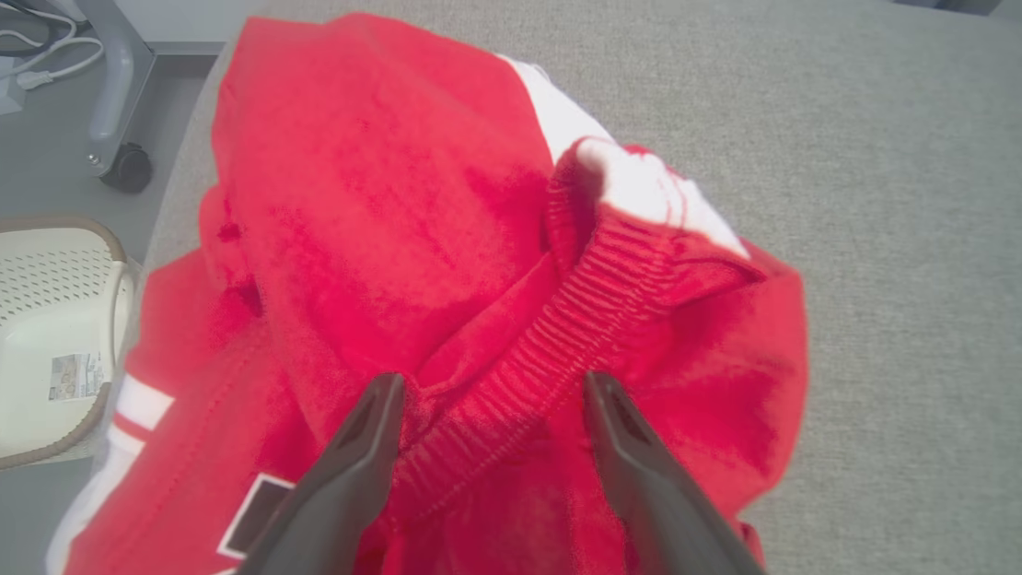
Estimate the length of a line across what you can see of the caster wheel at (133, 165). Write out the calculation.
Physical size ≈ 6.1 cm
Endpoints: (118, 190), (143, 150)
Apparent size = √((143 − 118)² + (190 − 150)²) = 47 px
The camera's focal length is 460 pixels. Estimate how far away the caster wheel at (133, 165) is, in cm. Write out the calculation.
Depth = focal length × physical size / apparent size = 460 × 6.1 / 47 = 59.7 cm
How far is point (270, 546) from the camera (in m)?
0.061
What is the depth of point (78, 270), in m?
0.469
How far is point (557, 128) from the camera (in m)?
0.133
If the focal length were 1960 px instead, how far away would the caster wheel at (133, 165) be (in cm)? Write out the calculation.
Depth = focal length × physical size / apparent size = 1960 × 6.1 / 47 = 254.4 cm
